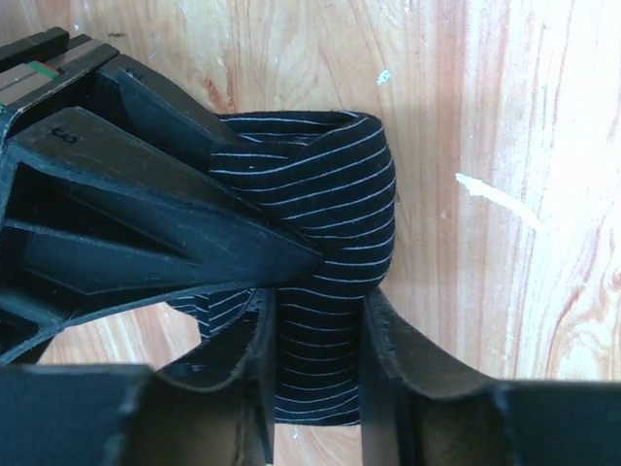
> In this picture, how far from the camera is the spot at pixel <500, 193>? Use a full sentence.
In camera coordinates, the spot at pixel <500, 193> has a depth of 13.1 cm.
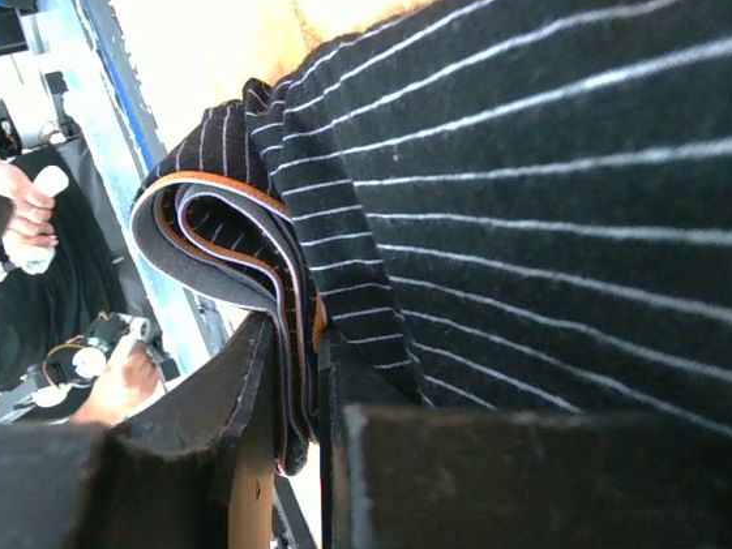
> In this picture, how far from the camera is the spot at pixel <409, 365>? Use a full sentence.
In camera coordinates, the spot at pixel <409, 365> has a depth of 10.3 cm.
